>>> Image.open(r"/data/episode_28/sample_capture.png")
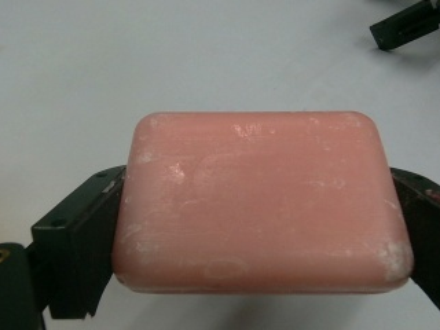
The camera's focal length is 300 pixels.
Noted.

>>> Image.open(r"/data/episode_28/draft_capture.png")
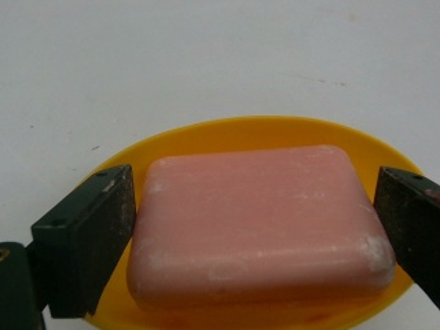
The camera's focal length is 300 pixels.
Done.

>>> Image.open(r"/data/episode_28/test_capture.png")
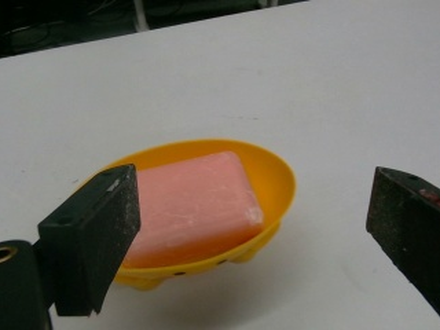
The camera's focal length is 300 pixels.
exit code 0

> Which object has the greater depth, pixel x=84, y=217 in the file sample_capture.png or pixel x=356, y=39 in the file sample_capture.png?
Pixel x=356, y=39 in the file sample_capture.png
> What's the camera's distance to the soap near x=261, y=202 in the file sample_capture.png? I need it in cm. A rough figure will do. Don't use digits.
Eight centimetres
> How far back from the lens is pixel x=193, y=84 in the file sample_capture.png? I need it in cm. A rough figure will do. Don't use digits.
Twenty-one centimetres
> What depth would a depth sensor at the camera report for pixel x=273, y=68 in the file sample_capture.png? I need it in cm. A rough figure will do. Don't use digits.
Twenty-two centimetres
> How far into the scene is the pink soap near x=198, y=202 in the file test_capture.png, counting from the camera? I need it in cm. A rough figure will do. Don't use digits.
Sixteen centimetres
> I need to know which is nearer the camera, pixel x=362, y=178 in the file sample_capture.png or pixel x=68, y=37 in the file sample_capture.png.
Pixel x=362, y=178 in the file sample_capture.png
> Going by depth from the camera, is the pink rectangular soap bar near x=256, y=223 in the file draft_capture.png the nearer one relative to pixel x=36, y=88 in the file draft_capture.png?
Yes
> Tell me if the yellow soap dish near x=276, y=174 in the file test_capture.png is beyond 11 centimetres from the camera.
Yes
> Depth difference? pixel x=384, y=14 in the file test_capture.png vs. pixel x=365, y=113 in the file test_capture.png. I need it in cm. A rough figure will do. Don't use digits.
Twelve centimetres
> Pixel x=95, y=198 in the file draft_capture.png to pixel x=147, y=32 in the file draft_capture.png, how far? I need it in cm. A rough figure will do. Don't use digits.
Eighteen centimetres
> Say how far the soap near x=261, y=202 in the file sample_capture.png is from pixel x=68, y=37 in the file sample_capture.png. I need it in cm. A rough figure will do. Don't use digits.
Twenty-four centimetres
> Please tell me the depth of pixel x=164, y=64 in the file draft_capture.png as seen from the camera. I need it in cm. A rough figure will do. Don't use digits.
Twenty centimetres
